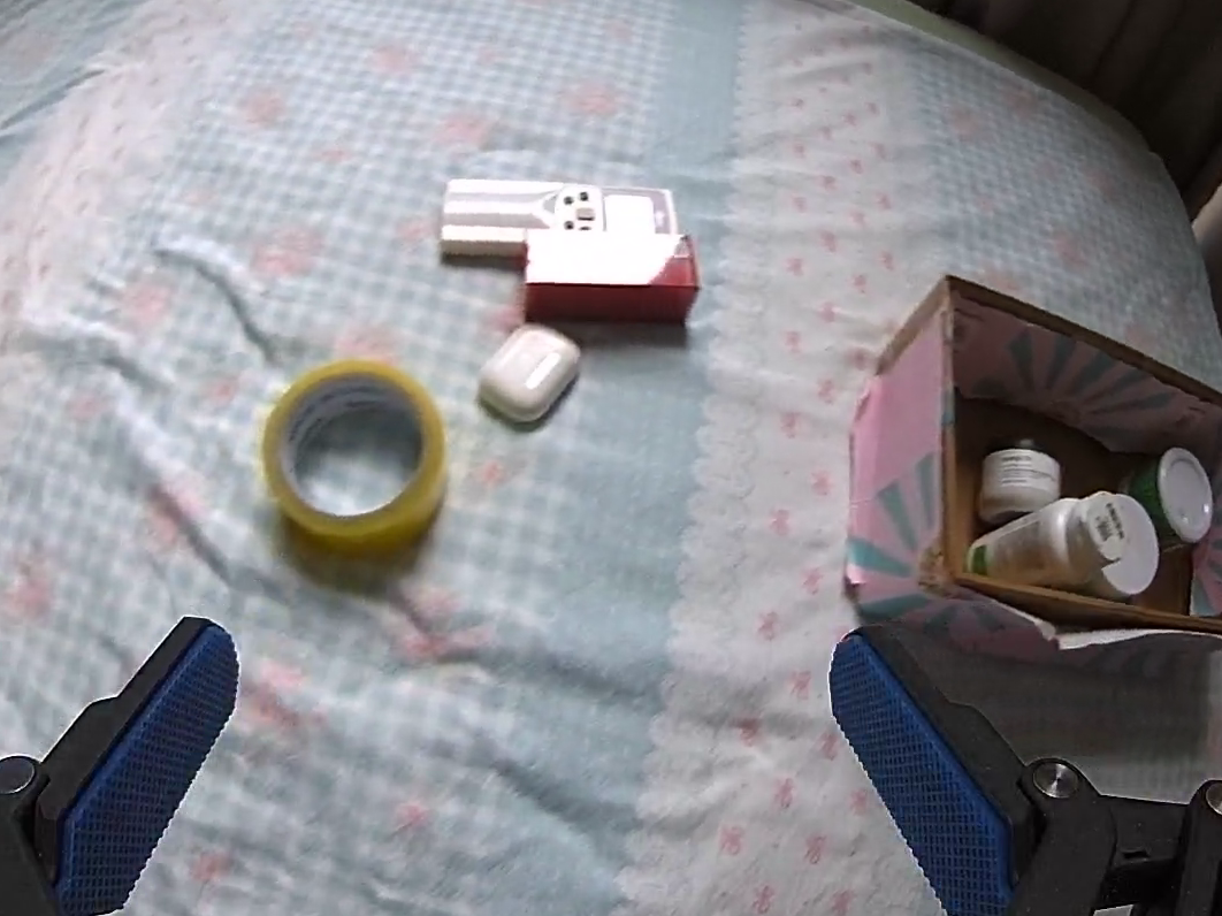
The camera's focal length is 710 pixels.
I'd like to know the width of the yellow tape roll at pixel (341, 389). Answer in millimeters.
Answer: 95 millimeters
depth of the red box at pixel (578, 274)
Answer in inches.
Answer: 16.0 inches
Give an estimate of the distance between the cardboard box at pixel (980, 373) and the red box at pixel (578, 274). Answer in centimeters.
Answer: 26.7 centimeters
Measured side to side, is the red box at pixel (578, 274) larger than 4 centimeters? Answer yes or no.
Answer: Yes
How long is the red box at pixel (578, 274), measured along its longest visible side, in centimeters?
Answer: 10.3 centimeters
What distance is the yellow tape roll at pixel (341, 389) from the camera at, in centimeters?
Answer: 37.6 centimeters
